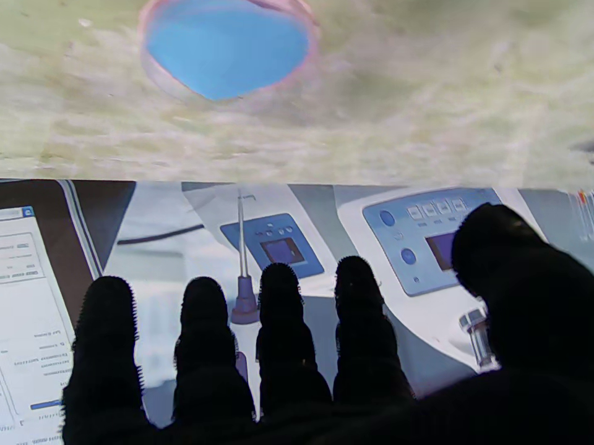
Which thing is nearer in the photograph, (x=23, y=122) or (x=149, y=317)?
(x=23, y=122)

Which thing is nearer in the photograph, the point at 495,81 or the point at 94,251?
the point at 495,81

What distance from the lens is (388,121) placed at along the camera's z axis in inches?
11.17

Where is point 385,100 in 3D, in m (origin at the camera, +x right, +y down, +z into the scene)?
(0.064, -0.089, 0.248)

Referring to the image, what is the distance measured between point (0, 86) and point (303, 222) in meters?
0.372

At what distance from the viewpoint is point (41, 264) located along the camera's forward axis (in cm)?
38.9

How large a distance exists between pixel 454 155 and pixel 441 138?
0.074 metres

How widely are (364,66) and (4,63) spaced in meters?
0.195

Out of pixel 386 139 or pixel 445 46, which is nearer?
pixel 445 46

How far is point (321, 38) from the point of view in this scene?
0.174 m

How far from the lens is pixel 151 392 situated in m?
0.395

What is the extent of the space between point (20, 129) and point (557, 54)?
364 mm

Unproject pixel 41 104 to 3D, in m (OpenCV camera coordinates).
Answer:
(-0.163, -0.076, 0.211)

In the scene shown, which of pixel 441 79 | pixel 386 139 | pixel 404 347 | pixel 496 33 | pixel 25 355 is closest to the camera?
pixel 496 33

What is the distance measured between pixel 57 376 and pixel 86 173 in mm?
232

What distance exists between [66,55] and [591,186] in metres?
0.910

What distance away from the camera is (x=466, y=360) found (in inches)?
21.97

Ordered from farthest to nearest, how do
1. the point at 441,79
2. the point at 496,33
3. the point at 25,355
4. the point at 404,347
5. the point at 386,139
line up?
the point at 404,347 → the point at 25,355 → the point at 386,139 → the point at 441,79 → the point at 496,33

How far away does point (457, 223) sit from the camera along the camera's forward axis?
0.613 meters

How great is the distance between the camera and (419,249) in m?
0.569

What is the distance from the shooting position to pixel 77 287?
395 mm

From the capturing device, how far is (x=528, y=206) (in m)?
0.703

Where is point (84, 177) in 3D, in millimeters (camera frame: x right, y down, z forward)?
(-230, -49, 360)
